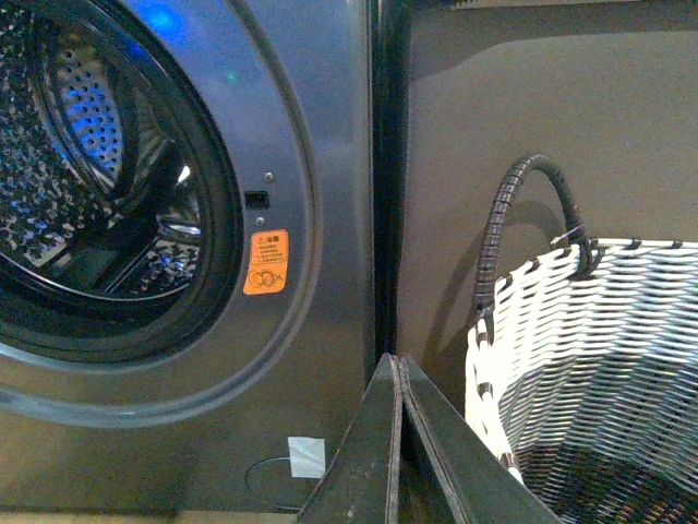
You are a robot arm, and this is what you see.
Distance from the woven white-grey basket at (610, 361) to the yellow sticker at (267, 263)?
approx. 31.9cm
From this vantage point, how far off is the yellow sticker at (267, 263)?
approx. 35.7cm
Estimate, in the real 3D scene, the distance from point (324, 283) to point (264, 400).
approx. 15.5cm
